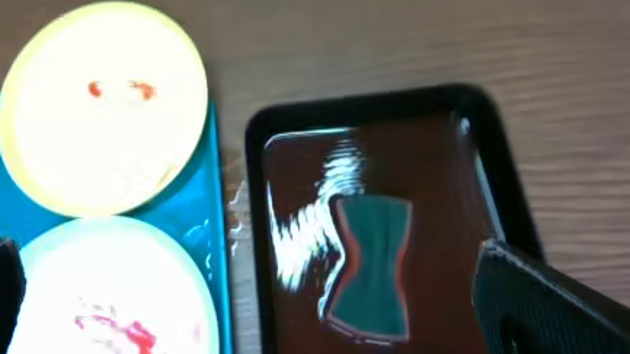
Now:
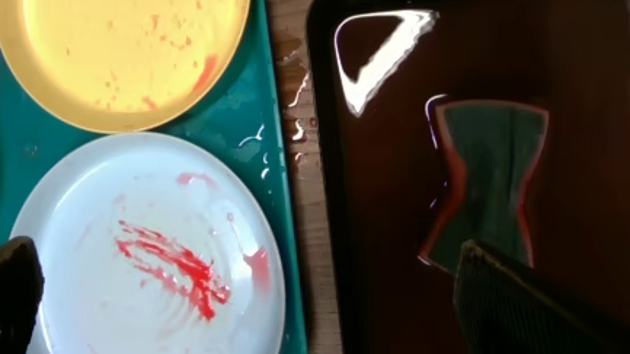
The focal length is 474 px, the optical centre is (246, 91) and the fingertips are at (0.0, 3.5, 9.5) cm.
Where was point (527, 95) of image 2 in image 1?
[396, 191]
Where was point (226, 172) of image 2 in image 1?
[175, 251]
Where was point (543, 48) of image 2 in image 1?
[405, 160]
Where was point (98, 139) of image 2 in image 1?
[67, 222]
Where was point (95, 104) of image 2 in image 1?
[70, 192]
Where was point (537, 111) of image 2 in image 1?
[404, 202]
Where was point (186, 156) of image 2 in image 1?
[144, 238]
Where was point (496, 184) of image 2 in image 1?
[377, 255]
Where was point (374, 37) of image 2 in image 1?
[292, 150]
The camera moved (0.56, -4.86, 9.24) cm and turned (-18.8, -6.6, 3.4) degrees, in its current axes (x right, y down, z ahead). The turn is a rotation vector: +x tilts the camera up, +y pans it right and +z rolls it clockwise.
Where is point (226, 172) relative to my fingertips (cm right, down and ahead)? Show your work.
Match in image 1: (175, 251)
Lens distortion: small
Corrected for the turn = (175, 251) rotated by (18.8, 6.6, -3.4) degrees = (237, 91)
Disparity in y = 91 - 172 = -81 px
Pixels from centre = 91 - 91 = 0 px
Depth = (focal length * move down - pixels from centre * move ahead) / disparity = (474 * (-4.86) - 0 * 9.24) / (-81) = (-2303.64 - 0) / (-81) = -2303.64 / (-81) = 28.4 cm
Right of the camera = (x - centre x) * depth / focal length = (226 - 246) * 28.4 / 474 = -1.2 cm
Down from the camera = (y - centre y) * depth / focal length = (172 - 91) * 28.4 / 474 = 4.9 cm
From the fingertips = (right, down, depth) - fingertips = (-1.2, 4.9, 28.4) - (0.0, 3.5, 9.5) = (-1.2, 1.4, 18.9) cm
Would the fingertips close on that exact spot? no
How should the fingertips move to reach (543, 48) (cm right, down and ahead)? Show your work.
Match in image 1: (405, 160)
Lens distortion: small
Corrected for the turn = (405, 160) rotated by (18.8, 6.6, -3.4) degrees = (470, -9)
Disparity in x = 470 - 543 = -73 px
Pixels from centre = 470 - 246 = 224 px
Depth = (focal length * move right - pixels from centre * move ahead) / disparity = (474 * 0.56 - 224 * 9.24) / (-73) = (265.44 - 2069.76) / (-73) = -1804.32 / (-73) = 24.7 cm
Right of the camera ~ 15.7 cm
Down from the camera ~ -2.2 cm
From the fingertips = (right, down, depth) - fingertips = (15.7, -2.2, 24.7) - (0.0, 3.5, 9.5) = (15.7, -5.7, 15.2) cm
Would the fingertips close on that exact spot? no
